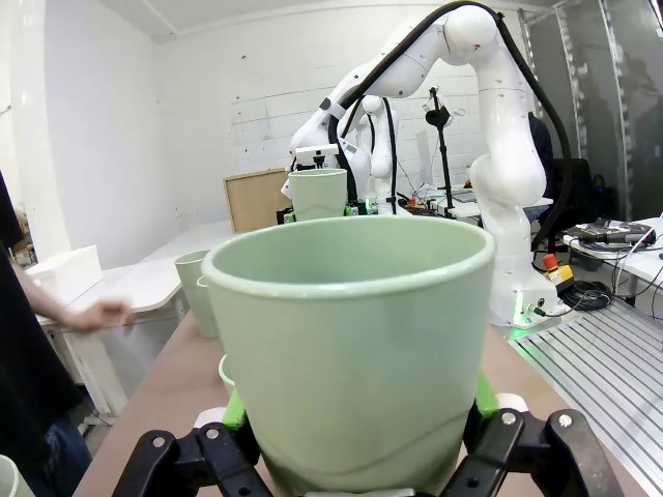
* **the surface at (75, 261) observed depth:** 1191 mm.
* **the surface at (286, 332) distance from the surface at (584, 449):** 84 mm.
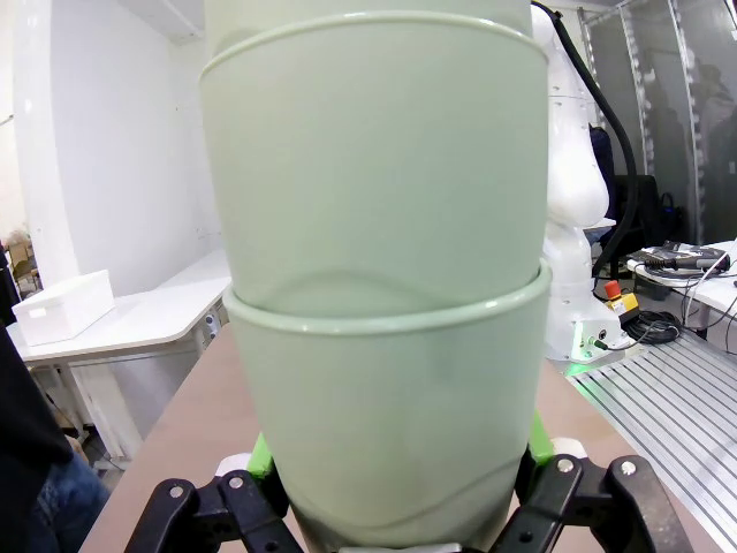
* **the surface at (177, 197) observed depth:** 2945 mm.
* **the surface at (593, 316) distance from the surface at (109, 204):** 2254 mm.
